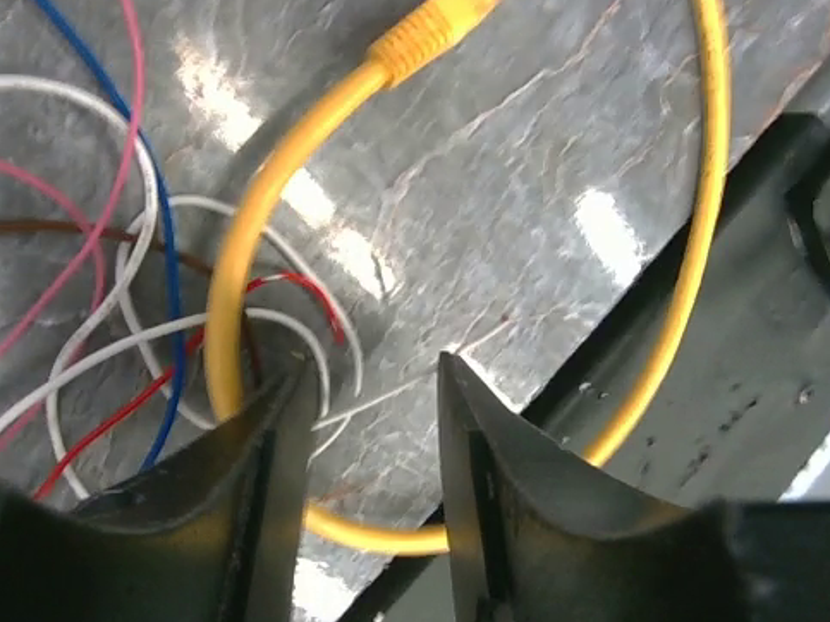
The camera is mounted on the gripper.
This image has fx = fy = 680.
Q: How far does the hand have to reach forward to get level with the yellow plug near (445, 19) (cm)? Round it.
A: 4
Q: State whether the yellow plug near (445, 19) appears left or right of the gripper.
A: right
